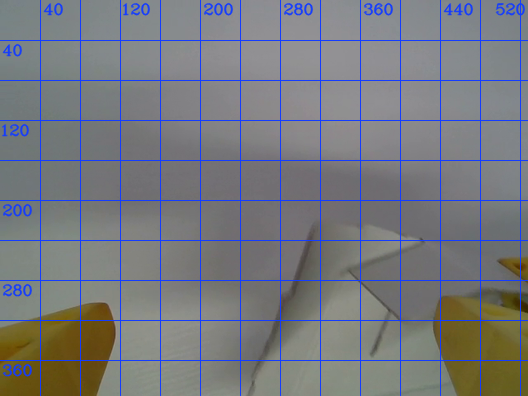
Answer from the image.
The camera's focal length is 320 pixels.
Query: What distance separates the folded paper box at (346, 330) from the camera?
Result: The folded paper box at (346, 330) lies at roughly 9.5 in from the camera.
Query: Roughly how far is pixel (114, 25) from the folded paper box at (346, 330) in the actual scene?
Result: From pixel (114, 25) to the folded paper box at (346, 330) it is 11.5 in.
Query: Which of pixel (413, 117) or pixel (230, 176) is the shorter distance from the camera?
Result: When pixel (413, 117) and pixel (230, 176) are compared by distance to the camera, the closer is pixel (230, 176).
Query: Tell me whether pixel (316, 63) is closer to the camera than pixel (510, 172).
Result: Yes.
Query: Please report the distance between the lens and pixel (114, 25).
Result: Pixel (114, 25) is at a depth of 9.8 in.
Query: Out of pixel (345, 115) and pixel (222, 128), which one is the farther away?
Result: Comparing how far pixel (345, 115) and pixel (222, 128) are from the camera, the farther is pixel (345, 115).
